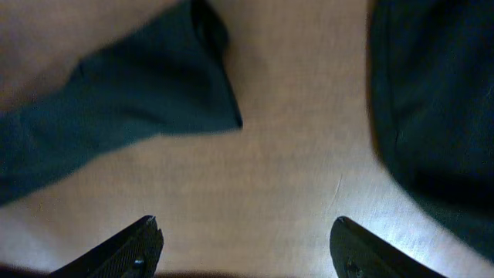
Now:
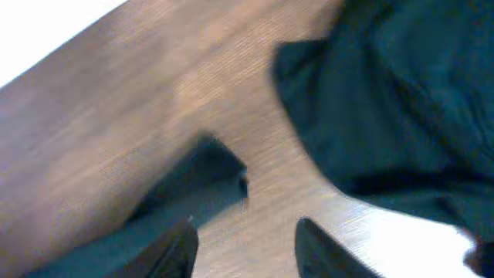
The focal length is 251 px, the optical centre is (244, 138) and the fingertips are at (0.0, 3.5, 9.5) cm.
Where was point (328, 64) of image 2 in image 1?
out of view
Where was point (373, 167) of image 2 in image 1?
[455, 166]
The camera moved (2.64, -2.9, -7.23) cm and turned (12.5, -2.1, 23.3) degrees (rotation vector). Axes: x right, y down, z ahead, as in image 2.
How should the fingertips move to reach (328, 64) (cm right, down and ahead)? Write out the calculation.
Same point in image 1: out of view, so can't triangulate
Depth ≈ 23.1 cm
Right of the camera = (x - centre x) × depth / focal length = (328 - 244) × 23.1 / 251 = 7.7 cm
Down from the camera = (y - centre y) × depth / focal length = (64 - 138) × 23.1 / 251 = -6.8 cm
Offset = (right, down, depth) - fingertips = (7.7, -6.8, 23.1) - (0.0, 3.5, 9.5) = (7.7, -10.3, 13.6) cm
Between the fingers? no
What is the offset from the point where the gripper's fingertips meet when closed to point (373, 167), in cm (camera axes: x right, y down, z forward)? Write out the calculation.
Same point in image 1: (455, 166)
Lens distortion: small
With the camera's turn undone = (455, 166) rotated by (-12.5, 2.1, -23.3) degrees = (478, 130)
Shift in x = 478 - 373 = 105 px
Pixels from centre = 478 - 244 = 234 px
Depth = (focal length × move right - pixels from centre × move ahead) / shift = (251 × 2.64 - 234 × (-7.23)) / 105 = (662.64 - (-1691.82)) / 105 = 2354.46 / 105 = 22.4 cm
Right of the camera = (x - centre x) × depth / focal length = (373 - 244) × 22.4 / 251 = 11.5 cm
Down from the camera = (y - centre y) × depth / focal length = (167 - 138) × 22.4 / 251 = 2.6 cm
Offset = (right, down, depth) - fingertips = (11.5, 2.6, 22.4) - (0.0, 3.5, 9.5) = (11.5, -0.9, 12.9) cm
Between the fingers? no
